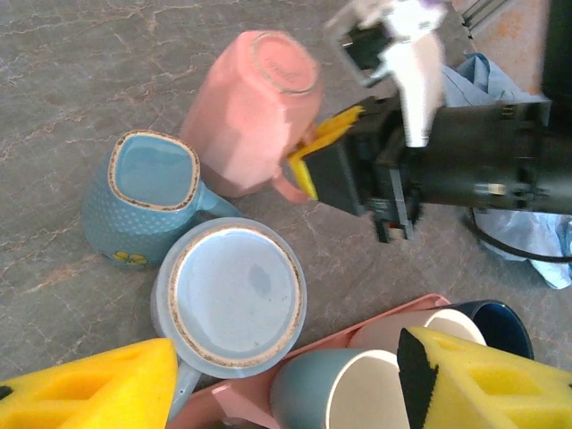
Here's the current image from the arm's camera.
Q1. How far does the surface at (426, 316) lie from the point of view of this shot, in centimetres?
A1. 27.1 centimeters

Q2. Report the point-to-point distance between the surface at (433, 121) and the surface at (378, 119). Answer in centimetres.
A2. 3.0 centimeters

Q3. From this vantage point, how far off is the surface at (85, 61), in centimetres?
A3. 31.2 centimeters

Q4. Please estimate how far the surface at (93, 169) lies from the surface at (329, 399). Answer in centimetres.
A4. 24.8 centimeters

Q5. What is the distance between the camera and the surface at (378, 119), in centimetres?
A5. 20.6 centimeters

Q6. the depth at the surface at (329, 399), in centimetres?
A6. 20.5 centimeters

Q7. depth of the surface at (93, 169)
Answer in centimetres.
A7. 28.8 centimeters

